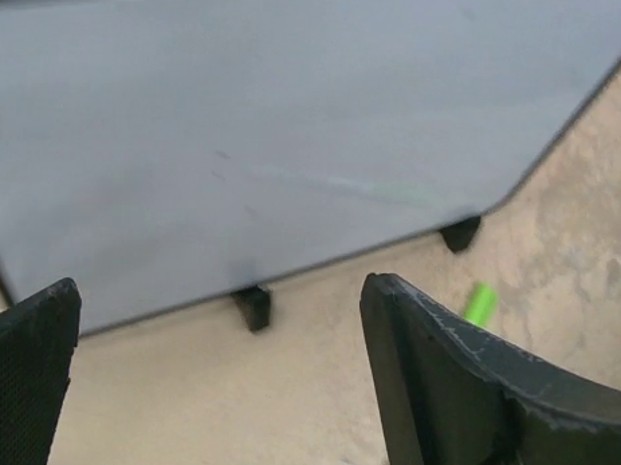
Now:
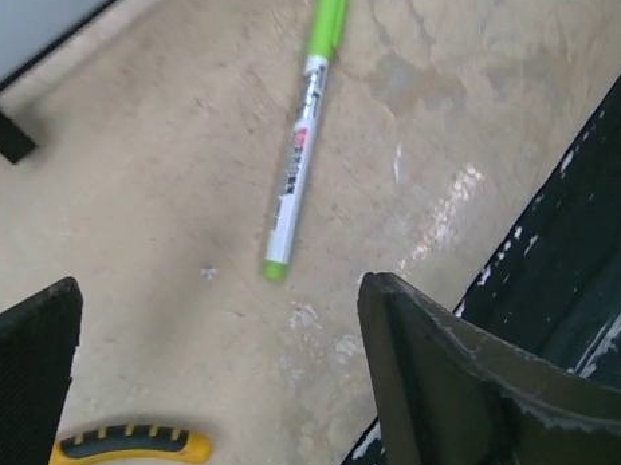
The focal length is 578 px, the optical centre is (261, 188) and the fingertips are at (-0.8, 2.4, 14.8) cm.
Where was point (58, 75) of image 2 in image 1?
[300, 283]
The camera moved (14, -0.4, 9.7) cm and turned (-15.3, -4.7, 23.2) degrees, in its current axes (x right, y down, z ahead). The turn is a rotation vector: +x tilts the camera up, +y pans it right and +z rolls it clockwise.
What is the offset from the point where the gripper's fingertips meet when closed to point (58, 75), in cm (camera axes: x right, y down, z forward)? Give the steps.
Same point in image 1: (300, 283)
Lens distortion: small
Corrected for the turn = (300, 283) rotated by (15.3, 4.7, -23.2) degrees = (350, 99)
Shift in x = 350 - 58 = 292 px
Pixels from centre = 350 - 261 = 89 px
Depth = (focal length * move right - pixels from centre * move ahead) / shift = (578 * 14 - 89 * 9.7) / 292 = (8092 - 863.3) / 292 = 7228.7 / 292 = 24.8 cm
Right of the camera = (x - centre x) * depth / focal length = (58 - 261) * 24.8 / 578 = -8.7 cm
Down from the camera = (y - centre y) * depth / focal length = (75 - 188) * 24.8 / 578 = -4.8 cm
Offset = (right, down, depth) - fingertips = (-8.7, -4.8, 24.8) - (-0.8, 2.4, 14.8) = (-7.9, -7.2, 10.0) cm
Between the fingers? no
